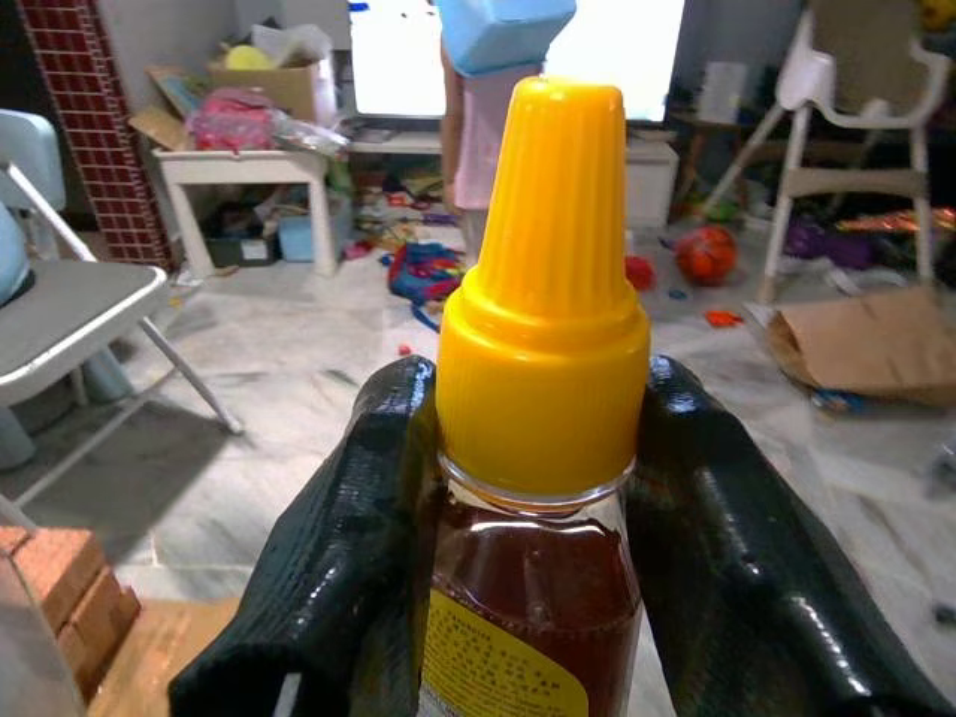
The yellow cap @ (545,335) has a width of 2.0 centimetres.
Lengthwise, the yellow cap @ (545,335) comes in at around 4.7 centimetres.
From where the picture was taken, the yellow cap @ (545,335) is about 6.5 centimetres away.
